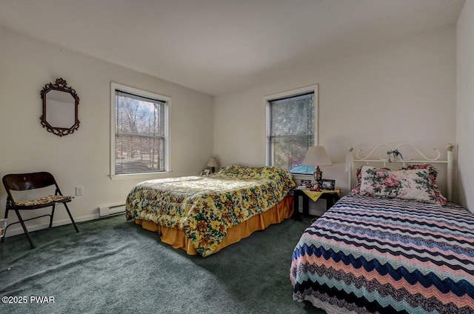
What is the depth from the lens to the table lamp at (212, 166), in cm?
455.1
